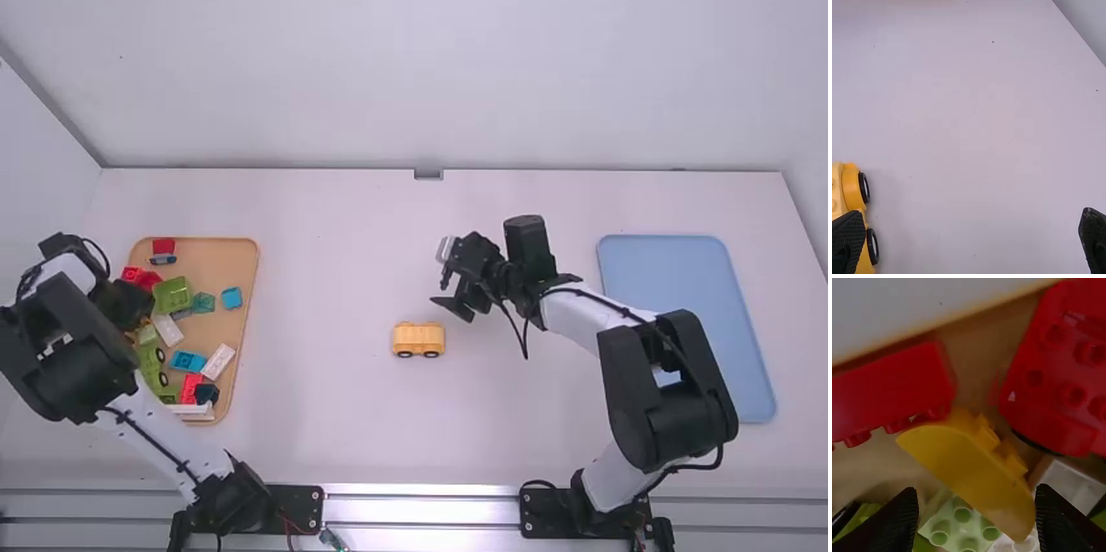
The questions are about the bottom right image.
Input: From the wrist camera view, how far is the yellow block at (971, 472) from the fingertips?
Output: 2.2 cm.
